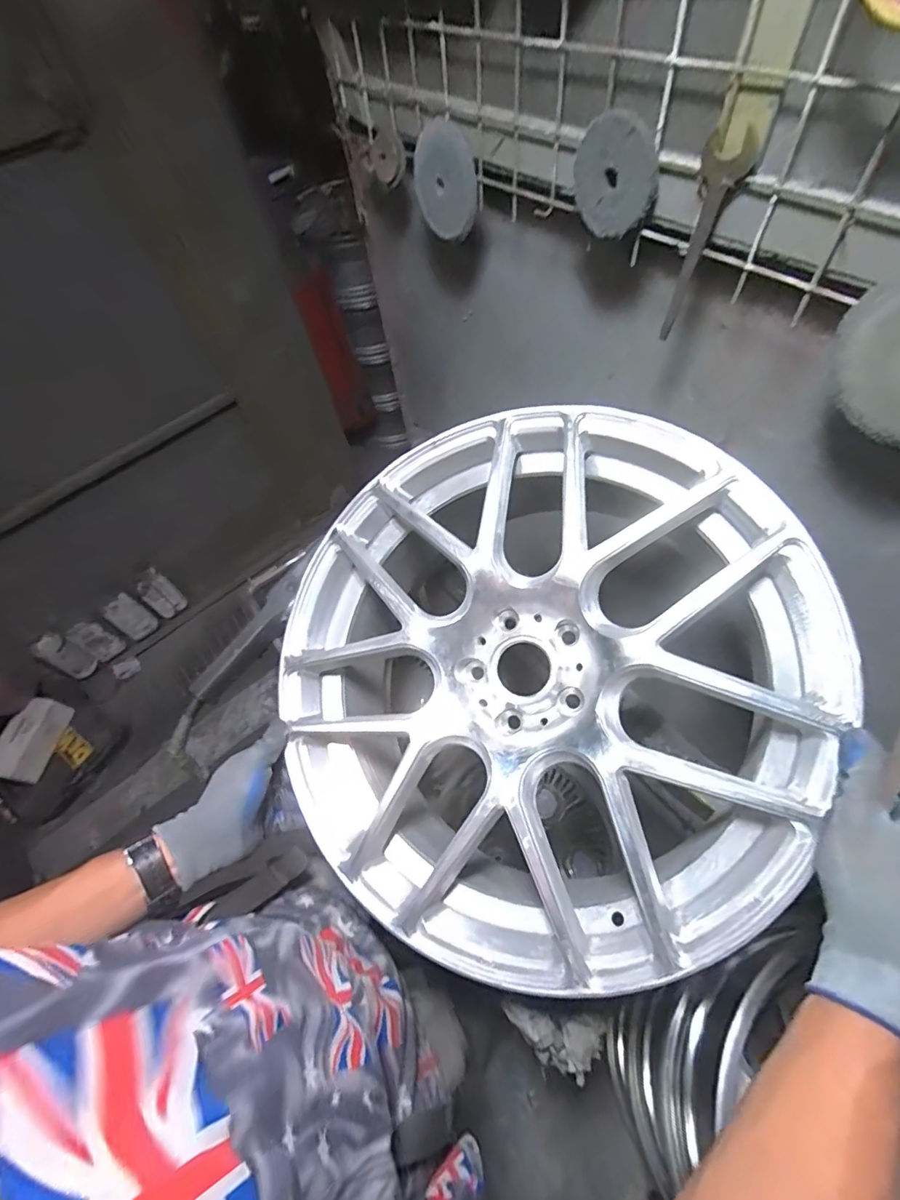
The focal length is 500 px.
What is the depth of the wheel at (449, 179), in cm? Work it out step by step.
Edge pixels: (440, 117), (447, 241)
Real span ≈ 14.7 cm
Span in the image = √((447 − 440)² + (241 − 117)²) = 124 px
Distance from the camera = focal length × real span / span in the image = 500 × 14.7 / 124 = 59.3 cm
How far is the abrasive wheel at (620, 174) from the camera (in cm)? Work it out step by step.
Edge pixels: (615, 109), (615, 239)
Real span ≈ 11.6 cm
Span in the image = 239 − 109 = 130 px
Distance from the camera = focal length × real span / span in the image = 500 × 11.6 / 130 = 44.6 cm
